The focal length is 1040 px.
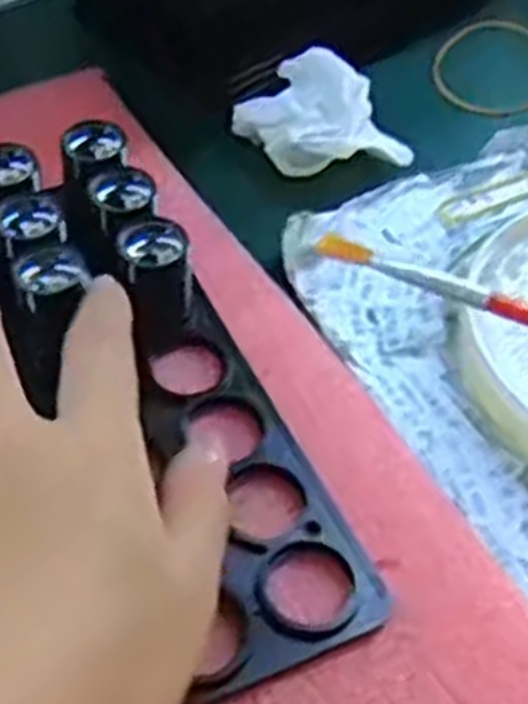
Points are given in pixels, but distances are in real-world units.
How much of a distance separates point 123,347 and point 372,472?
0.084 metres

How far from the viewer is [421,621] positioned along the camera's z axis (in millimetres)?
283

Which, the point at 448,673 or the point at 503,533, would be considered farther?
the point at 503,533

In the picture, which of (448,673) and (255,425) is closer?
(448,673)

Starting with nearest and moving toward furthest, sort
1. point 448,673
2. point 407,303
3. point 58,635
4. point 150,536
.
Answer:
point 58,635 → point 150,536 → point 448,673 → point 407,303

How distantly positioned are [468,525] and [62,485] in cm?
13.4

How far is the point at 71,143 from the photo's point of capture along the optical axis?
1.141 feet

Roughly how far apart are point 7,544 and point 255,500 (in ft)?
0.341

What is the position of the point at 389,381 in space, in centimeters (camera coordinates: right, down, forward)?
(4.1, 0.9, 34.4)

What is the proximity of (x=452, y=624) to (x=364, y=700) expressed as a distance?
32mm

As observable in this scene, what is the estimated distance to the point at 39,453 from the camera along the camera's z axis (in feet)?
0.765

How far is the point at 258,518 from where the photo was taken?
299mm

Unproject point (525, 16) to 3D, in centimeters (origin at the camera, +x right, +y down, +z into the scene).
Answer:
(12.8, -16.3, 50.1)

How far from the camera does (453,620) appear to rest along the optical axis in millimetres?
284

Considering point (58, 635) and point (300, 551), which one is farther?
point (300, 551)

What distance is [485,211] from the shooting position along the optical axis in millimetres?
397

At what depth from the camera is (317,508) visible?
11.79 inches

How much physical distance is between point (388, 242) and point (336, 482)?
0.114 meters

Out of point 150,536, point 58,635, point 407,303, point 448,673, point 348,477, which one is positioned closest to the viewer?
point 58,635

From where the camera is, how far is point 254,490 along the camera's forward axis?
1.001 ft

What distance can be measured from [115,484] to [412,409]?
133 millimetres

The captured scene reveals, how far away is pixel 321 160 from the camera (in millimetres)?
394

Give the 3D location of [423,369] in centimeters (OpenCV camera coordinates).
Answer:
(5.2, 0.5, 34.8)
